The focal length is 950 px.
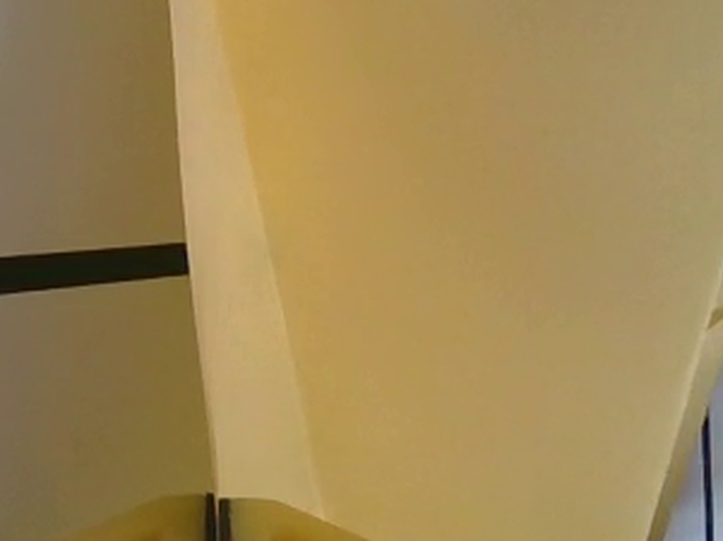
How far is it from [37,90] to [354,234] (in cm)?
4.1

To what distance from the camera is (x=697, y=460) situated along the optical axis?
0.22 m

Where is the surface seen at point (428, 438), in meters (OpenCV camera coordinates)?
(0.008, 0.021, 0.125)

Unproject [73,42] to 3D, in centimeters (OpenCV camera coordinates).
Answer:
(-3.2, -2.6, 10.2)

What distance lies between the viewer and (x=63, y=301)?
0.10m

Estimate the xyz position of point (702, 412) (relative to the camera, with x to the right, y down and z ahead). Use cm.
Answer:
(7.3, 3.0, 22.2)

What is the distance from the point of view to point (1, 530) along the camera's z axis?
98 mm

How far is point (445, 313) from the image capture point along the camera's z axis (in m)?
0.12

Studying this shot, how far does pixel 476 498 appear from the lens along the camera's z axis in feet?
0.42

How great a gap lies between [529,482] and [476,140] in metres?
0.04

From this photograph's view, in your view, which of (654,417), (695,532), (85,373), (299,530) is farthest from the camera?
(695,532)

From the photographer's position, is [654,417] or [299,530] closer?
[299,530]

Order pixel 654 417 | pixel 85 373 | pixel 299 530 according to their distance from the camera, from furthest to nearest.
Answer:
pixel 654 417
pixel 85 373
pixel 299 530

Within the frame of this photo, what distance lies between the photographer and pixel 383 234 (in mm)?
117

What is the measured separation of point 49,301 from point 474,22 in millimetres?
57

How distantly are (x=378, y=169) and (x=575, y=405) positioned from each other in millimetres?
39

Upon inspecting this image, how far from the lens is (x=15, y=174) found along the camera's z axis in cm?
9.8

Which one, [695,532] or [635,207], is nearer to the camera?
[635,207]

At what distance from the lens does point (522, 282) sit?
0.12 meters

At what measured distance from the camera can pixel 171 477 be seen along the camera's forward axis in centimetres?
11.5

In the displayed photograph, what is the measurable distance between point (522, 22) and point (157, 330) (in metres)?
0.06

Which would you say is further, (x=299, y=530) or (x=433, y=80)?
(x=433, y=80)
